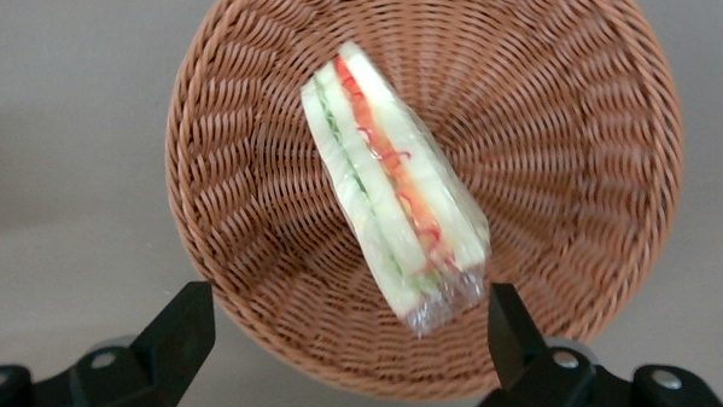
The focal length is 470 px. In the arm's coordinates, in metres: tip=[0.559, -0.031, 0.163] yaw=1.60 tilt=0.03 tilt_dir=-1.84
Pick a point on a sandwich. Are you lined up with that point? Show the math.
Sandwich: at (392, 190)
Going straight down, the gripper lands at: (365, 236)
Offset right in the image ≈ 0.014 m
Offset up in the image ≈ 0.020 m
Image right, in the arm's axes = (cos(yaw), sin(yaw)) = (cos(1.60), sin(1.60)) = (-0.029, 1.000)
Image up, in the arm's axes = (-sin(yaw), cos(yaw)) = (-1.000, -0.029)
Move = offset right × image right + offset up × image up = 0.014 × (-0.029, 1.000) + 0.020 × (-1.000, -0.029) = (-0.020, 0.013) m
Goal = tip + move = (0.559, -0.031) + (-0.020, 0.013) = (0.539, -0.018) m
Length of the move = √((-0.020)² + 0.013²) = 0.024 m
Lined up (within 0.02 m)? 0.024 ≥ 0.02, so no
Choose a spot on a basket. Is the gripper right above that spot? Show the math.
Basket: at (567, 85)
Going straight down, the gripper lands at: (365, 236)
Offset right in the image ≈ 0.123 m
Offset up in the image ≈ 0.063 m
Image right, in the arm's axes = (cos(yaw), sin(yaw)) = (cos(1.60), sin(1.60)) = (-0.029, 1.000)
Image up, in the arm's axes = (-sin(yaw), cos(yaw)) = (-1.000, -0.029)
Move = offset right × image right + offset up × image up = 0.123 × (-0.029, 1.000) + 0.063 × (-1.000, -0.029) = (-0.067, 0.121) m
Goal = tip + move = (0.559, -0.031) + (-0.067, 0.121) = (0.492, 0.090) m
Length of the move = √((-0.067)² + 0.121²) = 0.138 m
Lined up (within 0.02 m)? 0.138 ≥ 0.02, so no
